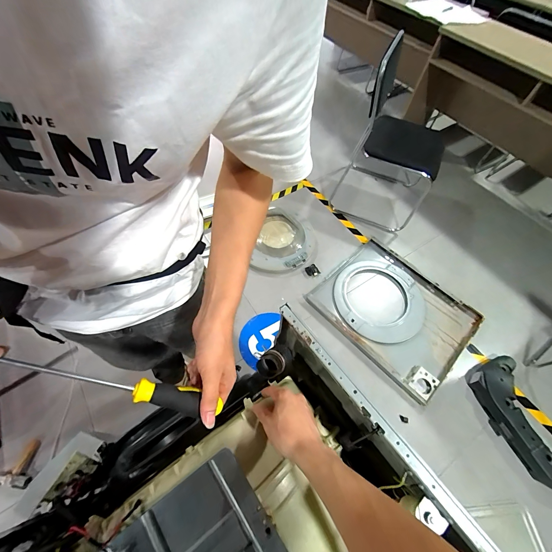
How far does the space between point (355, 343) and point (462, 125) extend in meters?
1.182

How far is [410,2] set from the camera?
3.711 ft

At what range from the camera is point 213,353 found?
313 mm

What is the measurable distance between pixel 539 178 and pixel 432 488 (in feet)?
4.089

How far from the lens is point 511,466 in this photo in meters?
0.887

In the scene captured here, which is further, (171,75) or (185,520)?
(185,520)

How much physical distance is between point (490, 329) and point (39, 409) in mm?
1837

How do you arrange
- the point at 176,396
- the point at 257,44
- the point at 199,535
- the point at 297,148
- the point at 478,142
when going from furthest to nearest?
the point at 478,142 > the point at 199,535 > the point at 176,396 > the point at 297,148 > the point at 257,44

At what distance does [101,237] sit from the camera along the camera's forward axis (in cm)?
28.8

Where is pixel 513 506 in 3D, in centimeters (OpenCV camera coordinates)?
(76.0, 73.7, 85.2)

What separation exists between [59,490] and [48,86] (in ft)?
2.161

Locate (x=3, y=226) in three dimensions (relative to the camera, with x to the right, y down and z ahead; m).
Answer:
(-0.239, -0.043, 0.234)

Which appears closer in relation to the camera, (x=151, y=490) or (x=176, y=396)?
(x=176, y=396)

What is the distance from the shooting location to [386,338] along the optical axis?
1182mm

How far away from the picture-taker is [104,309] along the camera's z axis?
378 millimetres

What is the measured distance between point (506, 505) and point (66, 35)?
4.632ft

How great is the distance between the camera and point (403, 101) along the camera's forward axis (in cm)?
146.6

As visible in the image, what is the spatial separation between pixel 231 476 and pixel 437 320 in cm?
110.0

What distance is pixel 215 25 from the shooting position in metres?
0.149

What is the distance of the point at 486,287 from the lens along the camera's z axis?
1.123m

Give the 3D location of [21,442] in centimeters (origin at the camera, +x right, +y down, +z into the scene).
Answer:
(-95.4, 62.3, 100.0)

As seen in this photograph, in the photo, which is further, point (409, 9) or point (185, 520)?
point (409, 9)

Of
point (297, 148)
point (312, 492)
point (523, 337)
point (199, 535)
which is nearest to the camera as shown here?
point (297, 148)
